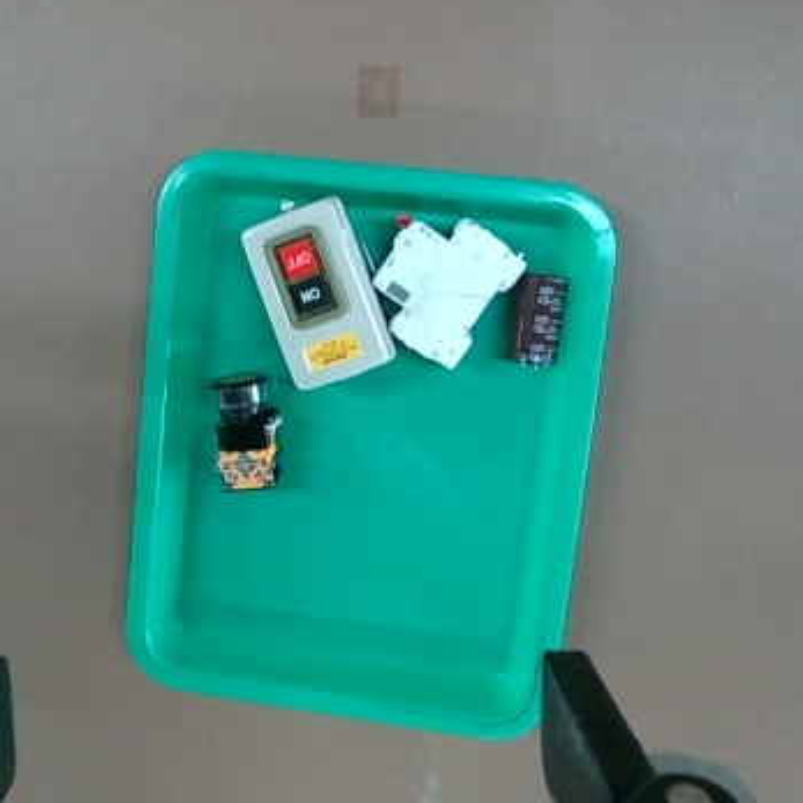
Side of the green tray at pixel (389, 588) with respect to the end effector: left or right? right
How far is the green tray at pixel (389, 588) in front of your fingers, counting only the gripper's forward direction? [mm] Leave out the unit. 385
